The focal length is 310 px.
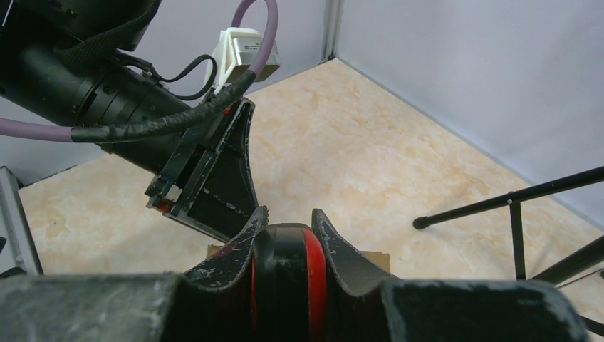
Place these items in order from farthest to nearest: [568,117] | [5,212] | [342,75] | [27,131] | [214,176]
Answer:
1. [342,75]
2. [568,117]
3. [5,212]
4. [214,176]
5. [27,131]

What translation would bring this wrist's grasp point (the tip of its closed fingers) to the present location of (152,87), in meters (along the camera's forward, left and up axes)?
(0.055, 0.096, 0.078)

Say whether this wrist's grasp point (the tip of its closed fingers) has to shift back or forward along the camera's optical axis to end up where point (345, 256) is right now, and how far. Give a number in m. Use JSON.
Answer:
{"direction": "back", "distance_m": 0.060}

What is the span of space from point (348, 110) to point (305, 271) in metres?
0.61

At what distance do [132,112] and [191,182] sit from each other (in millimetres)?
56

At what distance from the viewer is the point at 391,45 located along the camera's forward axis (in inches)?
26.87

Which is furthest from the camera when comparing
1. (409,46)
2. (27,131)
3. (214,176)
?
(409,46)

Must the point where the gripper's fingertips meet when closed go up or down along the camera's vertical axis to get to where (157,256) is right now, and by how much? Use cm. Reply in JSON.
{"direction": "down", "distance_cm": 9.6}

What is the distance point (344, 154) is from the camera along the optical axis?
0.57 m

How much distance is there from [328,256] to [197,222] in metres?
0.14

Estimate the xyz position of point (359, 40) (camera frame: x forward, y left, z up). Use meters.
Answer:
(0.744, -0.138, 0.322)

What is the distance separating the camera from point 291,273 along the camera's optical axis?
80 mm

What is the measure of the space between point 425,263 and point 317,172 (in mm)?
225

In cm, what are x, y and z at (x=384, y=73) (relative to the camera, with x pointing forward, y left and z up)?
(73.1, -19.7, 23.6)

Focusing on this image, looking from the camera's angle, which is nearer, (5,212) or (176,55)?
(5,212)

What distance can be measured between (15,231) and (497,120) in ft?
2.69

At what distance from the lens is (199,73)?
2.065 ft

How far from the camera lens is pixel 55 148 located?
0.54 metres

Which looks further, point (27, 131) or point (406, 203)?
point (406, 203)

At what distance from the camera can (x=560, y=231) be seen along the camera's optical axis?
0.49m

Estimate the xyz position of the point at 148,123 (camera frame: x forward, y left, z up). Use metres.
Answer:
(0.152, 0.076, 0.025)

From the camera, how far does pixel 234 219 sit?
22.0 cm

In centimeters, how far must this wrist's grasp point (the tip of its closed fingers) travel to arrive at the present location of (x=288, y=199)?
35.6

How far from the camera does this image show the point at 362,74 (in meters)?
0.77

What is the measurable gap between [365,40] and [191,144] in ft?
2.13

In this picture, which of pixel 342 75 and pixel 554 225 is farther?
pixel 342 75

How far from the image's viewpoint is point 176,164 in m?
0.19
